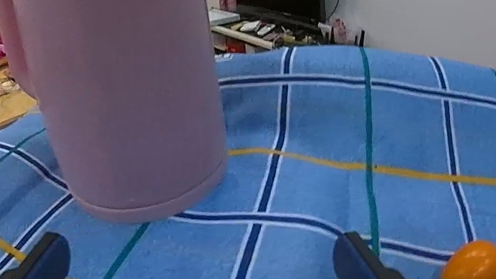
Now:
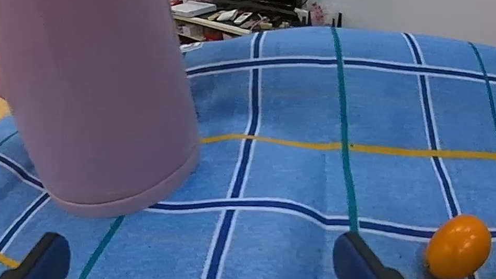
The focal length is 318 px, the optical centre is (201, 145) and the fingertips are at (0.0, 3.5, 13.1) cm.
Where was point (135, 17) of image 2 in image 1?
[177, 27]
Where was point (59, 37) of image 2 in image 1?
[99, 40]
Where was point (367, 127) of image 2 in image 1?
[390, 148]
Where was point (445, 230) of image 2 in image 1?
[461, 254]
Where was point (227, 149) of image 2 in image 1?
[254, 163]
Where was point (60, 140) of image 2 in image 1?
[92, 142]
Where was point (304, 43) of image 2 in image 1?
[333, 62]
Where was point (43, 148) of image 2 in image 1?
[71, 149]
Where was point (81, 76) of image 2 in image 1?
[119, 81]
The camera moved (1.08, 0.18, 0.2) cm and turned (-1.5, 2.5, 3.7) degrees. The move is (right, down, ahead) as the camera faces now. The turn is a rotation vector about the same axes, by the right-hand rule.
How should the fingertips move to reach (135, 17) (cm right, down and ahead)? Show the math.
Match in image 1: (177, 27)
Lens distortion: too large to triangulate
Depth ≈ 16.4 cm
Right of the camera ≈ -3.6 cm
Down from the camera ≈ -7.1 cm
From the fingertips = (right, down, depth) - fingertips = (-3.6, -7.1, 16.4) - (0.0, 3.5, 13.1) = (-3.6, -10.6, 3.3) cm
Between the fingers? no
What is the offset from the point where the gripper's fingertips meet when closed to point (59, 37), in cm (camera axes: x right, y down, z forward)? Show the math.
Match in image 1: (99, 40)
Lens distortion: too large to triangulate
Depth ≈ 14.9 cm
Right of the camera ≈ -7.5 cm
Down from the camera ≈ -5.7 cm
From the fingertips = (right, down, depth) - fingertips = (-7.5, -5.7, 14.9) - (0.0, 3.5, 13.1) = (-7.5, -9.2, 1.8) cm
Between the fingers? no
